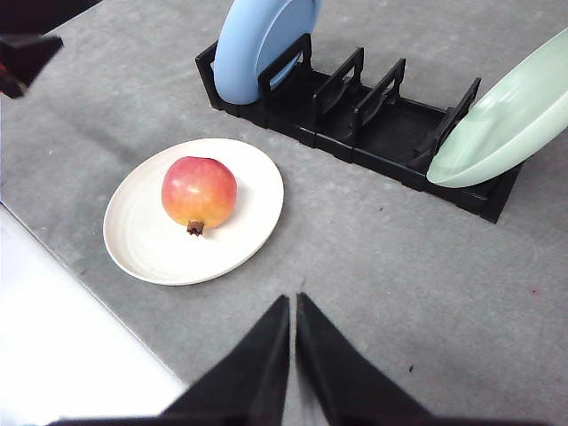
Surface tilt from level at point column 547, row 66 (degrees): 62
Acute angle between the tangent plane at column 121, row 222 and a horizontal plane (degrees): 27
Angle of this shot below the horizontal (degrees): 53
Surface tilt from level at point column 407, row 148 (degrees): 2
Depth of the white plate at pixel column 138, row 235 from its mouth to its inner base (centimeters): 2.0
